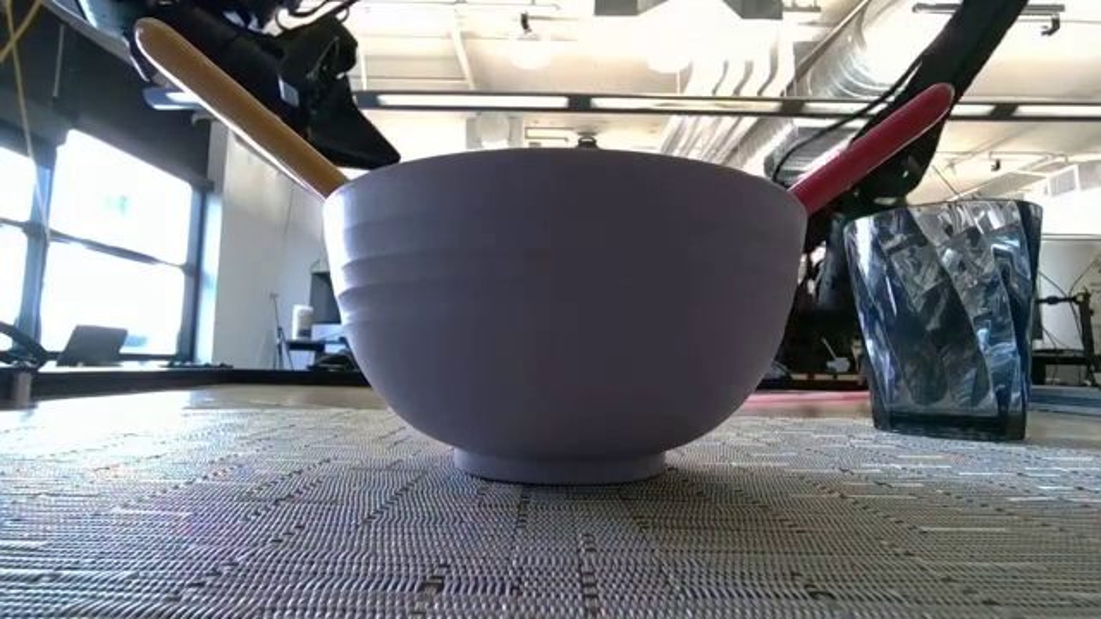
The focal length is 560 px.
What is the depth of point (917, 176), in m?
0.532
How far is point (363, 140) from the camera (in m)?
0.492
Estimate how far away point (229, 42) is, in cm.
45.9
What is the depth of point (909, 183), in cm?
53.0
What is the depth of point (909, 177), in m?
0.523
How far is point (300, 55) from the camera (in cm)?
41.3
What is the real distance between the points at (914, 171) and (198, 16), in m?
0.636
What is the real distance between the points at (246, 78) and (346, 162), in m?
0.101
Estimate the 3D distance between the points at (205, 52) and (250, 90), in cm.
4.1
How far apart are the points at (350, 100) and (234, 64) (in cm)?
9.1
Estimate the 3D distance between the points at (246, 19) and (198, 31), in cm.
5.3
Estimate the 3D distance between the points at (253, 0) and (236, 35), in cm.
3.9
